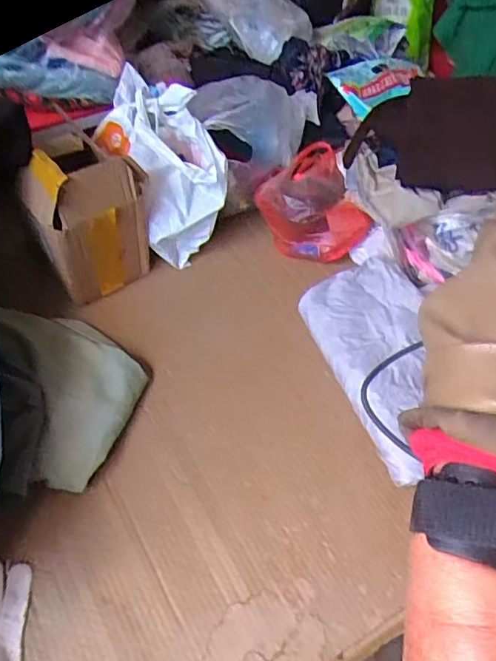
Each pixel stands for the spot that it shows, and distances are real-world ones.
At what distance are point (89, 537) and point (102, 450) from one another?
104 mm

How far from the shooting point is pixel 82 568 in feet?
2.069

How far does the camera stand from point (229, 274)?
943 millimetres

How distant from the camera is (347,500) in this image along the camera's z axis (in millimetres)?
693

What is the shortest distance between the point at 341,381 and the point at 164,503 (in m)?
0.301

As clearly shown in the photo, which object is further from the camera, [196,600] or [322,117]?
[322,117]

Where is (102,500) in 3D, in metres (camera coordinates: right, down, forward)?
(-0.180, 0.212, 0.673)

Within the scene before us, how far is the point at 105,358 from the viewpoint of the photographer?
0.768m

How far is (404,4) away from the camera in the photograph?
148.9 centimetres

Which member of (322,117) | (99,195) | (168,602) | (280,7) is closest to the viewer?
(168,602)

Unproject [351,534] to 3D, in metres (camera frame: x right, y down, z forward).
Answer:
(0.128, 0.252, 0.669)

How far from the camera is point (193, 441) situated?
730mm

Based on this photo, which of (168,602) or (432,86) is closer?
(168,602)

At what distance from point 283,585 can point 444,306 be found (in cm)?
48.7

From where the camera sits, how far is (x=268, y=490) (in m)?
0.692

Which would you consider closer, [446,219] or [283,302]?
[446,219]

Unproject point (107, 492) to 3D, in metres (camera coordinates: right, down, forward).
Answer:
(-0.175, 0.203, 0.677)

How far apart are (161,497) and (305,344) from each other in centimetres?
33.3

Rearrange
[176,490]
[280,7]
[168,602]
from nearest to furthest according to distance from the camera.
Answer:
[168,602] < [176,490] < [280,7]

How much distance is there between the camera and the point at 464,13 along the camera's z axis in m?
1.331

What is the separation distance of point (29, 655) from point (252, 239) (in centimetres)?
70.5

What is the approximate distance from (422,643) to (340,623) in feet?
1.475

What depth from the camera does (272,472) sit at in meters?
0.709
